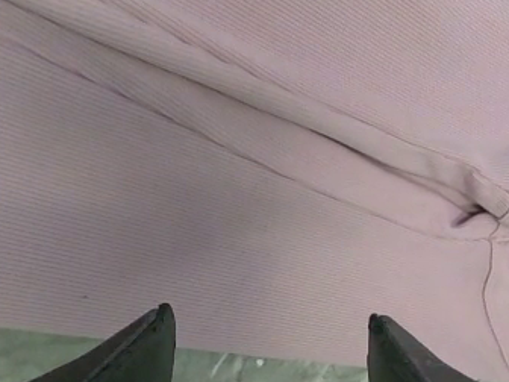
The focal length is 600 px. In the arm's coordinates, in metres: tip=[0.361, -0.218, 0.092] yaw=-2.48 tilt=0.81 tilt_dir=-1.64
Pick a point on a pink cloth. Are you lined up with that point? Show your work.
Pink cloth: at (287, 112)
Going straight down, the gripper lands at: (152, 246)
Offset right in the picture ≈ 0.054 m
Offset up in the picture ≈ 0.044 m
Picture right, in the arm's axes = (cos(yaw), sin(yaw)) = (cos(-2.48), sin(-2.48)) = (-0.789, -0.614)
Picture up, in the arm's axes = (-sin(yaw), cos(yaw)) = (0.614, -0.789)
Move = offset right × picture right + offset up × picture up = 0.054 × (-0.789, -0.614) + 0.044 × (0.614, -0.789) = (-0.016, -0.068) m
Goal = tip + move = (0.361, -0.218) + (-0.016, -0.068) = (0.345, -0.286) m
Length of the move = √((-0.016)² + (-0.068)²) = 0.070 m
Lined up (within 0.02 m)? 0.070 ≥ 0.02, so no
